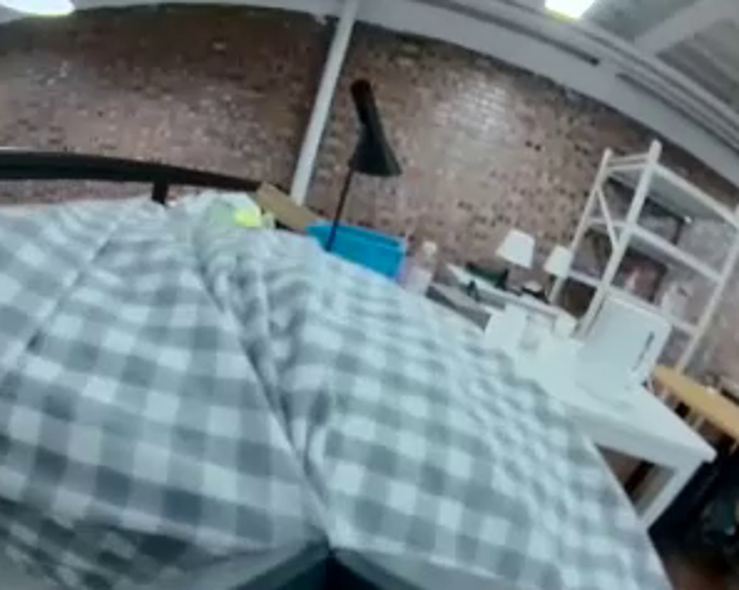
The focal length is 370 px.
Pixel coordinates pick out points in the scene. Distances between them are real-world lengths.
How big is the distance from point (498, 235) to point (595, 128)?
116.3cm

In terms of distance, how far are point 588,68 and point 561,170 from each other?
0.851 metres

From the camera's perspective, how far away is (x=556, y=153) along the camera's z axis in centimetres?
275.9

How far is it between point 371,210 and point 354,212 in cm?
13.6

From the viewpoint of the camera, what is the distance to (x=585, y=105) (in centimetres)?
266.7

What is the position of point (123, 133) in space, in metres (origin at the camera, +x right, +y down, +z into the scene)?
(-2.160, -1.552, 2.939)

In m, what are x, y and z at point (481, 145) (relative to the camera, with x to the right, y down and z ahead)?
(0.844, -1.137, 2.800)

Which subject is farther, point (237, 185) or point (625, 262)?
point (625, 262)

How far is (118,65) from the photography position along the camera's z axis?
9.268 feet

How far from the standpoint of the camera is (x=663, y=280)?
2.822 meters

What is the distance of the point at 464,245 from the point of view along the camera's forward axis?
2939 mm

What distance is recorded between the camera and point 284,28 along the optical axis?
2.729m

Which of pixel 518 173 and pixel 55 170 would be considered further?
pixel 518 173

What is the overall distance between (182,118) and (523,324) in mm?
3161

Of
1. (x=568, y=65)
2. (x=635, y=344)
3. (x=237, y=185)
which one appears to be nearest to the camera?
(x=635, y=344)

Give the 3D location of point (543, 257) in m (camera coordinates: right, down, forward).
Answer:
(1.374, -0.322, 2.907)

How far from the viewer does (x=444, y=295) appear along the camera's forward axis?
1089 millimetres

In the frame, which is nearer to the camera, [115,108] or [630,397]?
[630,397]

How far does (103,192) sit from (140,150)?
56.9cm

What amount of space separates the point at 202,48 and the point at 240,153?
100.0cm

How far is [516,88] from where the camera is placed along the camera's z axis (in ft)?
8.848

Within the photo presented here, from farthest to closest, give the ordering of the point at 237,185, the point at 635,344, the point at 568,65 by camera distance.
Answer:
the point at 568,65, the point at 237,185, the point at 635,344

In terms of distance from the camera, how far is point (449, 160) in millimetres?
2838
